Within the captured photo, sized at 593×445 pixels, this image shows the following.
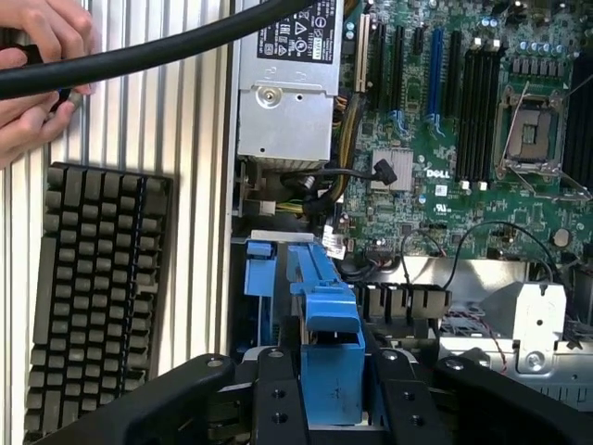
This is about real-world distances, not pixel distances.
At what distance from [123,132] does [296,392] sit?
0.396 meters

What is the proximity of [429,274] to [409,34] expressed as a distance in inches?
10.56

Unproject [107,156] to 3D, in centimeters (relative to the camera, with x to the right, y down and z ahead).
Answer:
(-21.0, -7.8, 40.4)

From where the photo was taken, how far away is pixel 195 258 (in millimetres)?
415

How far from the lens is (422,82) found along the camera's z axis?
0.397 meters

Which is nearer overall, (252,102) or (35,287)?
(252,102)

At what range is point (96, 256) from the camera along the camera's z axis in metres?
0.384

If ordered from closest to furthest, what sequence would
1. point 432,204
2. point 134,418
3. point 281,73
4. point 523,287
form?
1. point 134,418
2. point 281,73
3. point 523,287
4. point 432,204

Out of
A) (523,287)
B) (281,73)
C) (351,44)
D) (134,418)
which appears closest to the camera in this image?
(134,418)

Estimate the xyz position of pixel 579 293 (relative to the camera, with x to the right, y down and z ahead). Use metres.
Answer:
(0.331, 0.078, 0.421)

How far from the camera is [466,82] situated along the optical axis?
39.7 centimetres

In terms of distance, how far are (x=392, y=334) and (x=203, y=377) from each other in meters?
0.270

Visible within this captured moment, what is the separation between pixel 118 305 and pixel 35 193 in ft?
0.523

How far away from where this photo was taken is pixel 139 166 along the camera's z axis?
1.334 feet

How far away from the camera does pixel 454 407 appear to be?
10.0cm

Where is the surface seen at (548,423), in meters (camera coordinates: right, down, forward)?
(0.055, 0.043, 0.079)

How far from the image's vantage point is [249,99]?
24.3 centimetres

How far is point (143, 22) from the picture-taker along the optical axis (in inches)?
15.51

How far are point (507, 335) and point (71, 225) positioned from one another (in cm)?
45.4

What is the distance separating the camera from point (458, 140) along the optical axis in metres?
0.404

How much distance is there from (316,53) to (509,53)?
28.2 centimetres

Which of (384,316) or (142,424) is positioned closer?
(142,424)

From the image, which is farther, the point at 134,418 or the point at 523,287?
the point at 523,287
